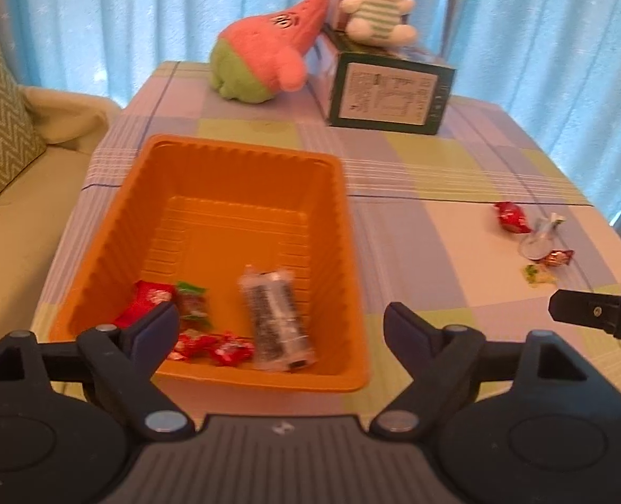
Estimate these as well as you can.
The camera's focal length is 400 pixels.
is the green box @ (x=391, y=98) further away than 30 cm from cam Answer: yep
Please report the distance between the lens and the red packet @ (x=513, y=217). Answer: Somewhere near 47.4 cm.
What's the distance from my viewpoint to the orange plastic tray @ (x=240, y=174)? Answer: Close to 42.3 cm.
Please tell me the depth of the surface at (x=168, y=370) as seen from the camera. Answer: 22.6 cm.
